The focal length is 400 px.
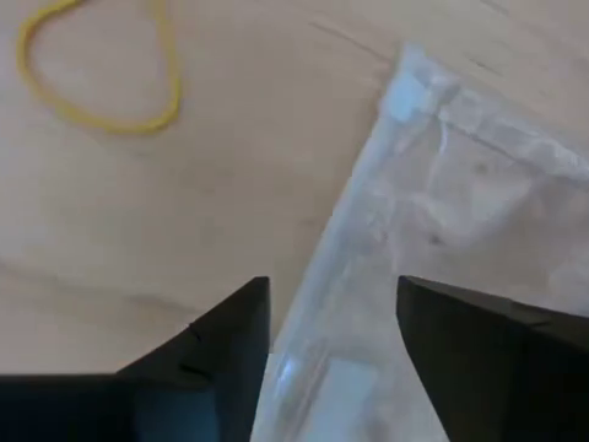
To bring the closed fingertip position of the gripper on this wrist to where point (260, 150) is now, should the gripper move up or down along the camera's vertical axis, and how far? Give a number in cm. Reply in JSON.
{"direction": "up", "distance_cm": 4.2}

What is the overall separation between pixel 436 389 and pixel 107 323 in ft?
0.331

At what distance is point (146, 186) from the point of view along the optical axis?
122mm

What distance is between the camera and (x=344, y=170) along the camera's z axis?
13.6 centimetres

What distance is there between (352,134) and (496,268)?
82 mm

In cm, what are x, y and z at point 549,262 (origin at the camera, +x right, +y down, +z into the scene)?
(10.7, 1.7, 16.5)

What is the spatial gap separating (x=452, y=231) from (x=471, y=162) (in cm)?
2.7

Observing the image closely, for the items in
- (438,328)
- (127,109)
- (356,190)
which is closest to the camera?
(438,328)

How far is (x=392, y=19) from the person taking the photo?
130 millimetres

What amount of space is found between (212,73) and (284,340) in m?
0.093

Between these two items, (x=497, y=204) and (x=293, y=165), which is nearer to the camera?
(x=293, y=165)

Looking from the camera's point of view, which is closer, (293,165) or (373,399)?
(293,165)

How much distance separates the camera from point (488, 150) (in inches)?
5.81

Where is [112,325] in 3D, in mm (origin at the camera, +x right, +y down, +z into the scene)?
(-59, 34, 128)

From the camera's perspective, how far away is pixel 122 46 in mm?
113

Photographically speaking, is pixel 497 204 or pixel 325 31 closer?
pixel 325 31

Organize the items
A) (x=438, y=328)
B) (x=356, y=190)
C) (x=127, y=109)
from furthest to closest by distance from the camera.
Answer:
(x=356, y=190), (x=127, y=109), (x=438, y=328)

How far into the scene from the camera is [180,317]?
0.437 ft

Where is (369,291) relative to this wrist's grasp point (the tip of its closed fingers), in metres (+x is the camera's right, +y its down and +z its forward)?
(0.017, 0.007, 0.039)

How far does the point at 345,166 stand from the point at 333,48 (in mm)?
38

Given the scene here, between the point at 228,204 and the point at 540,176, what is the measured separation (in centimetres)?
12.1

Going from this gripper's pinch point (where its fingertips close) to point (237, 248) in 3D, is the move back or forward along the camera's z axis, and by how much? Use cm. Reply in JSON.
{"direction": "forward", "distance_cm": 2.4}

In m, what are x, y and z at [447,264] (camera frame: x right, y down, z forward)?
(0.059, 0.017, 0.153)

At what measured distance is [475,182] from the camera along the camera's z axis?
5.86 inches

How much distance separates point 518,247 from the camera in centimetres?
16.0

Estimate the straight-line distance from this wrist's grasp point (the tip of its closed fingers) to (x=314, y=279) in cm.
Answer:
3.3

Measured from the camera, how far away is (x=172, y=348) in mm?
65
